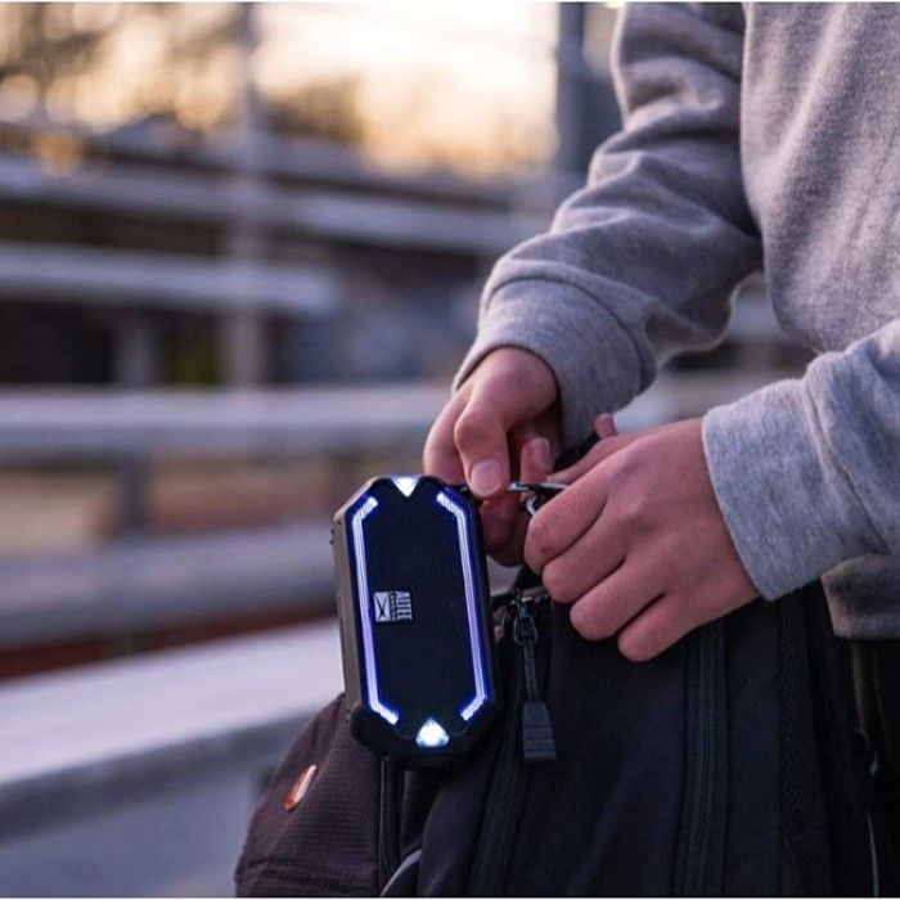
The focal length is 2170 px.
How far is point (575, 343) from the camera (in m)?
1.031
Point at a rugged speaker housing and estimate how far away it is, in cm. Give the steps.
Pixel: (415, 620)
Opposite edges: (403, 476), (428, 764)
Apparent span = √((428 − 403)² + (764 − 476)²) = 289 px
Actual span ≈ 12.2 cm
Depth = focal length × actual span ÷ apparent span = 2170 × 12.2 ÷ 289 = 91.6 cm
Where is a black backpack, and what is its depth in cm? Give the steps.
Pixel: (611, 783)
Opposite edges: (251, 835), (858, 737)
Apparent span = √((858 − 251)² + (835 − 737)²) = 615 px
Actual span ≈ 25.5 cm
Depth = focal length × actual span ÷ apparent span = 2170 × 25.5 ÷ 615 = 90.0 cm
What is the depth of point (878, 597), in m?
0.966
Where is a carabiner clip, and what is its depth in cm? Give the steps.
Pixel: (536, 493)
Opposite edges: (508, 490), (566, 486)
Apparent span = √((566 − 508)² + (490 − 486)²) = 58 px
Actual span ≈ 2.5 cm
Depth = focal length × actual span ÷ apparent span = 2170 × 2.5 ÷ 58 = 93.5 cm
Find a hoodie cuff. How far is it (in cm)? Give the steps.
Pixel: (781, 487)
Opposite edges: (752, 395), (806, 583)
Apparent span = √((806 − 752)² + (583 − 395)²) = 196 px
Actual span ≈ 7.8 cm
Depth = focal length × actual span ÷ apparent span = 2170 × 7.8 ÷ 196 = 86.4 cm
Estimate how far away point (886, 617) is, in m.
0.963
